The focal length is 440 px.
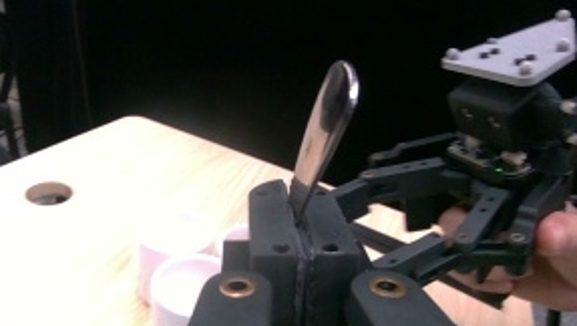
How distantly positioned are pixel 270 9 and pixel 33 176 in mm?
774

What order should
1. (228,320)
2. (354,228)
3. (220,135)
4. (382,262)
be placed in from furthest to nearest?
(220,135)
(354,228)
(382,262)
(228,320)

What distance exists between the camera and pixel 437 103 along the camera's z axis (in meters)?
1.00

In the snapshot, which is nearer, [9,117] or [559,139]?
[559,139]

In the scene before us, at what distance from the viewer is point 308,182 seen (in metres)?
0.09

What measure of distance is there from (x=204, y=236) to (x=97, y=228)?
14.5 cm

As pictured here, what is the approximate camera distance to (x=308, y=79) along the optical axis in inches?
44.11

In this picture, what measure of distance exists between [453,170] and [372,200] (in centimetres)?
5.0

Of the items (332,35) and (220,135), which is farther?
(220,135)

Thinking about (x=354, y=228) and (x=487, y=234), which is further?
(x=354, y=228)

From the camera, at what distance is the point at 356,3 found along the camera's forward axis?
1.00m

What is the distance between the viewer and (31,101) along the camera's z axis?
1.39m

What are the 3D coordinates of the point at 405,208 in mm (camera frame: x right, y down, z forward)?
(76, 30, 296)

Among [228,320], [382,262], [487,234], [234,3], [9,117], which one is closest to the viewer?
[228,320]

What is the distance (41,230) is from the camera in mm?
409

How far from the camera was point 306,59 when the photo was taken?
110.5 centimetres

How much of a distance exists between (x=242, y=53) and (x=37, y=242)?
881 millimetres

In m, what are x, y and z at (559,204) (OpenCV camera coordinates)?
(0.147, 0.023, 0.251)

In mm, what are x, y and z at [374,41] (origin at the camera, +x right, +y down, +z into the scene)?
(190, -271, 1015)

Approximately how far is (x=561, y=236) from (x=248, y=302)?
0.23 meters

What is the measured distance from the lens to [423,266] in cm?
21.4

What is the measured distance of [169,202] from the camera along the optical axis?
50.3cm
